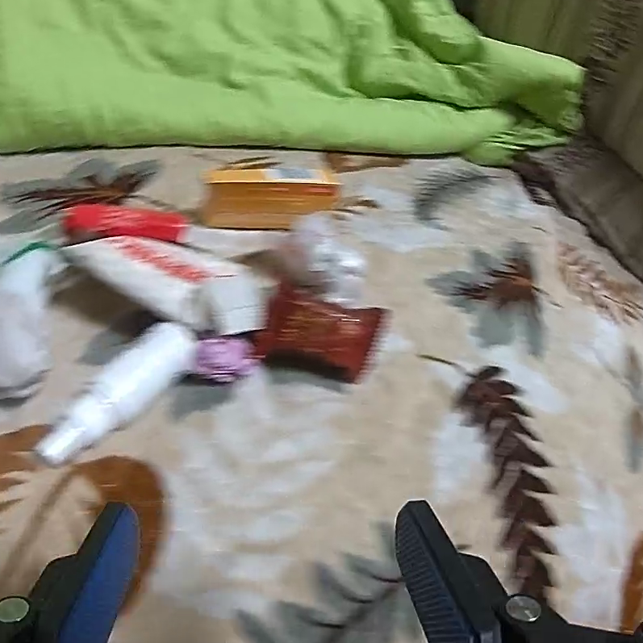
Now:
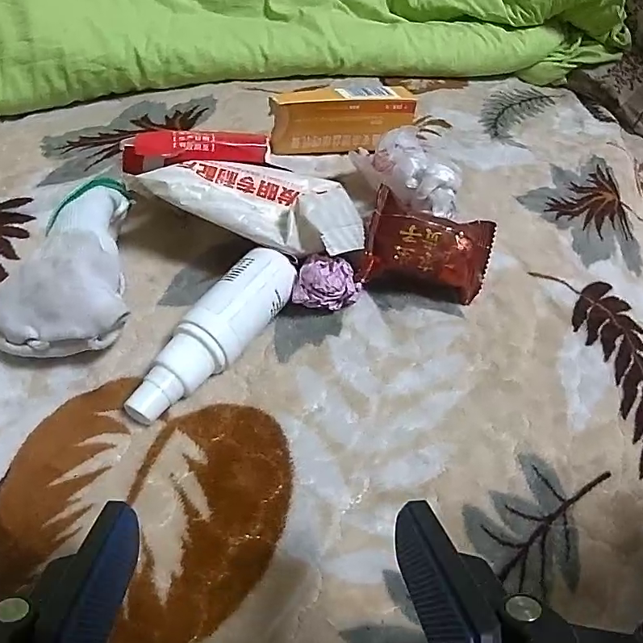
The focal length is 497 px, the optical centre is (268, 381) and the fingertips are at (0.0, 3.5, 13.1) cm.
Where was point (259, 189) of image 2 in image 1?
[173, 268]
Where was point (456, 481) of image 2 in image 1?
[311, 540]
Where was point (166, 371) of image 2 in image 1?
[73, 423]
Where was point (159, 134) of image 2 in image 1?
[96, 202]
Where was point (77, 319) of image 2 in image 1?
[4, 370]
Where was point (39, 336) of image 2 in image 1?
out of view
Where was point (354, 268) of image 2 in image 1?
[254, 345]
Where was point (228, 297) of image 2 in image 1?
[134, 364]
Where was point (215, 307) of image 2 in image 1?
[121, 372]
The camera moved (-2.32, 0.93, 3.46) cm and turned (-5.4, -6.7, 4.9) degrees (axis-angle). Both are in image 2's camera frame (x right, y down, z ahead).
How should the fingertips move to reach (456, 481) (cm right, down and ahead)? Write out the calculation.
Match in image 1: (311, 540)
Lens distortion: too large to triangulate
Depth by eye ~ 18.2 cm
Right of the camera ~ 7.3 cm
Down from the camera ~ 3.9 cm
Offset = (right, down, depth) - fingertips = (7.3, 3.9, 18.2) - (0.0, 3.5, 13.1) = (7.3, 0.4, 5.1) cm
Between the fingers? no
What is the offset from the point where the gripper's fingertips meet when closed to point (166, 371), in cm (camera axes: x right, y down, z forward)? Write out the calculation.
Match in image 1: (73, 423)
Lens distortion: too large to triangulate
Depth by eye ~ 19.5 cm
Right of the camera = (x - centre x) * depth / focal length = (166 - 268) * 19.5 / 497 = -4.0 cm
Down from the camera = (y - centre y) * depth / focal length = (371 - 381) * 19.5 / 497 = -0.4 cm
Offset = (right, down, depth) - fingertips = (-4.0, -0.4, 19.5) - (0.0, 3.5, 13.1) = (-4.0, -3.9, 6.4) cm
Between the fingers? no
